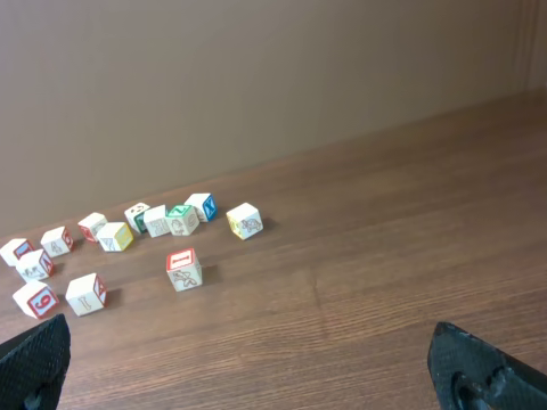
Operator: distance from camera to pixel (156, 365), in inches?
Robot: 12.5 in
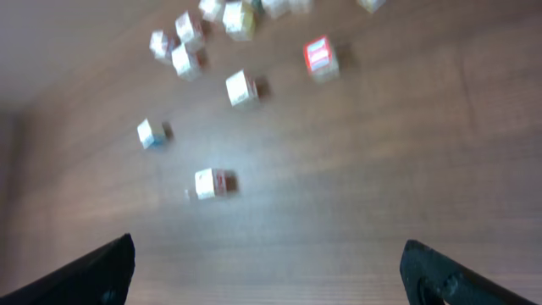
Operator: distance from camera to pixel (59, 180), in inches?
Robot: 25.6 in
